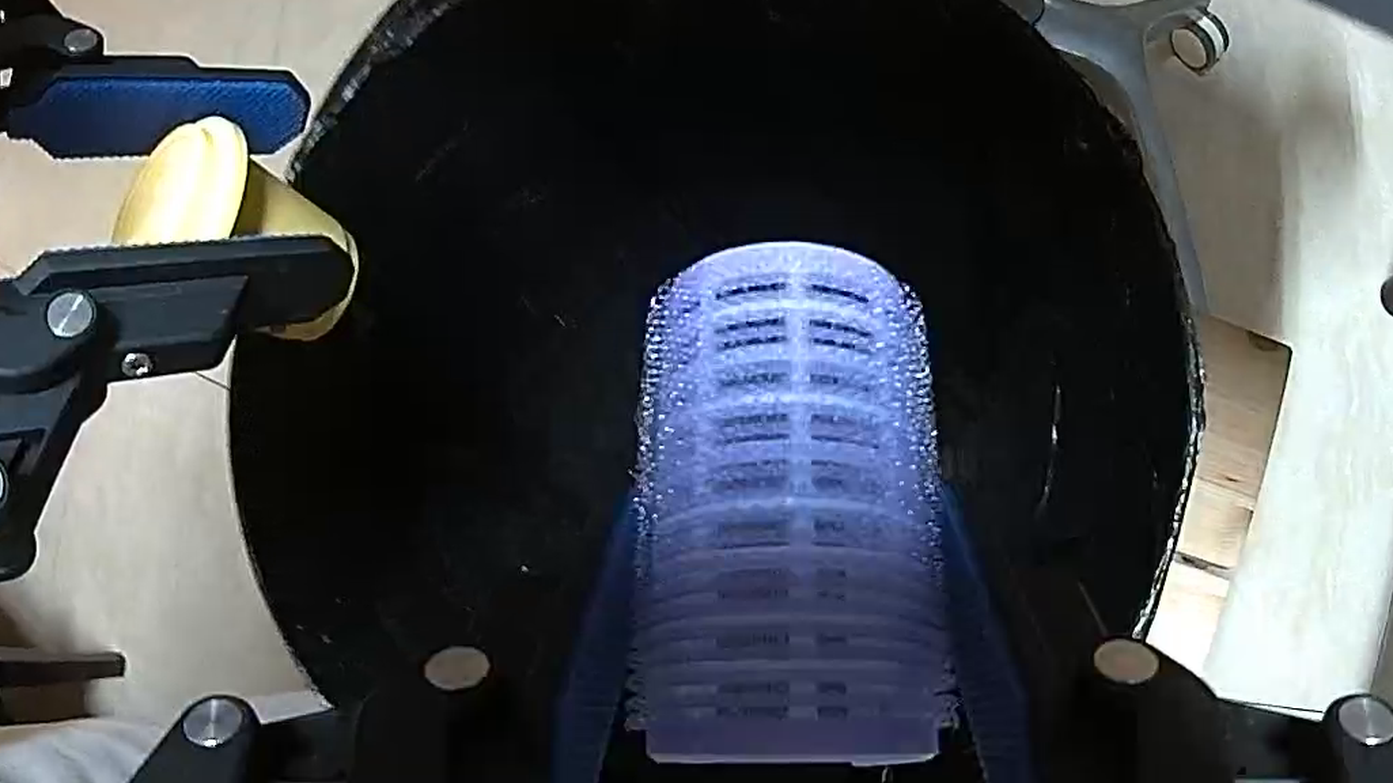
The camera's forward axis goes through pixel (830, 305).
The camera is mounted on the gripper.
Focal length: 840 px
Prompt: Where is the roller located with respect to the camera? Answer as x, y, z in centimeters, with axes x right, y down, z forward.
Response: -0.1, 2.1, 10.3

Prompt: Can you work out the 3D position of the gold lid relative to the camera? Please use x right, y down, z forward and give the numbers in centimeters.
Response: -9.6, -1.8, 10.3

